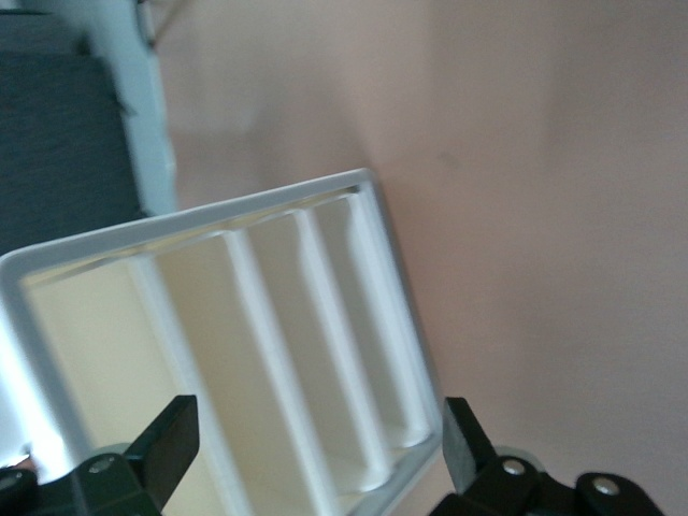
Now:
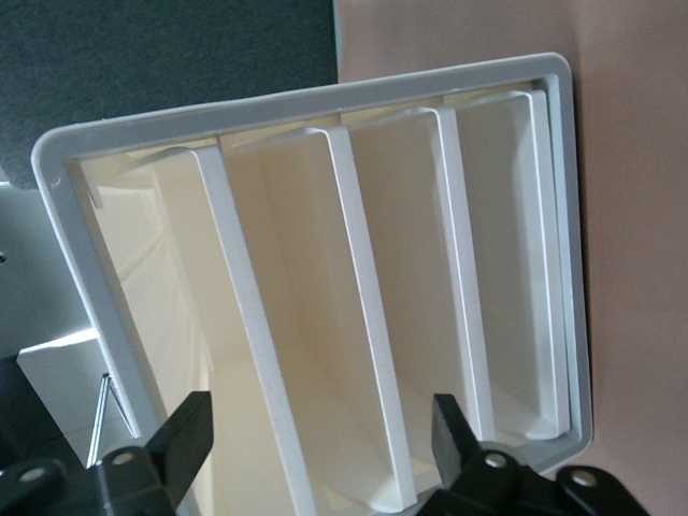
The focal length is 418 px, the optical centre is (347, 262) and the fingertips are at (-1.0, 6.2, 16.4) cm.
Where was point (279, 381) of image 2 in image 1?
[222, 440]
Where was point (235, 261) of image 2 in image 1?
[176, 342]
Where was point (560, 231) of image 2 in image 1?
[391, 284]
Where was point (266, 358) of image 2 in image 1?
[207, 420]
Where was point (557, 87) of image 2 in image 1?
[370, 190]
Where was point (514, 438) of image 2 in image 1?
[397, 451]
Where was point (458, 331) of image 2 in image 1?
[343, 370]
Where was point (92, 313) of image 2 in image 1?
[46, 401]
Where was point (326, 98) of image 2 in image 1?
[226, 208]
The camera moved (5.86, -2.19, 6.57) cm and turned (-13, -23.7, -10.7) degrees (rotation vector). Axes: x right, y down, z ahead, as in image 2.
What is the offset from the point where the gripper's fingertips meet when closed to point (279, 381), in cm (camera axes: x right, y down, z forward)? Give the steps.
Match in image 1: (222, 440)
Lens distortion: small
With the camera's turn undone = (222, 440) rotated by (13, 23.7, 10.7) degrees = (381, 323)
Disparity in x = 381 - 279 = 102 px
Pixels from centre = 381 - 347 = 34 px
Depth = (focal length · move right - pixels from centre · move ahead) / disparity = (418 · 5.86 - 34 · 6.57) / 102 = (2449.48 - 223.38) / 102 = 2226.1 / 102 = 21.8 cm
Right of the camera = (x - centre x) · depth / focal length = (279 - 347) · 21.8 / 418 = -3.5 cm
Down from the camera = (y - centre y) · depth / focal length = (381 - 262) · 21.8 / 418 = 6.2 cm
From the fingertips = (right, down, depth) - fingertips = (-3.5, 6.2, 21.8) - (-1.0, 6.2, 16.4) = (-2.5, 0.0, 5.4) cm
Would closing now pinch that exact spot? no
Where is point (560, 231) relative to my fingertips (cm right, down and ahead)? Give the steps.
Match in image 1: (391, 284)
Lens distortion: small
With the camera's turn undone = (391, 284) rotated by (13, 23.7, 10.7) degrees = (591, 211)
Disparity in x = 591 - 560 = 31 px
Pixels from centre = 591 - 347 = 244 px
Depth = (focal length · move right - pixels from centre · move ahead) / disparity = (418 · 5.86 - 244 · 6.57) / 31 = (2449.48 - 1603.08) / 31 = 846.4 / 31 = 27.3 cm
Right of the camera = (x - centre x) · depth / focal length = (560 - 347) · 27.3 / 418 = 13.9 cm
Down from the camera = (y - centre y) · depth / focal length = (231 - 262) · 27.3 / 418 = -2.0 cm
From the fingertips = (right, down, depth) - fingertips = (13.9, -2.0, 27.3) - (-1.0, 6.2, 16.4) = (14.9, -8.2, 10.9) cm
Would closing now pinch that exact spot? no
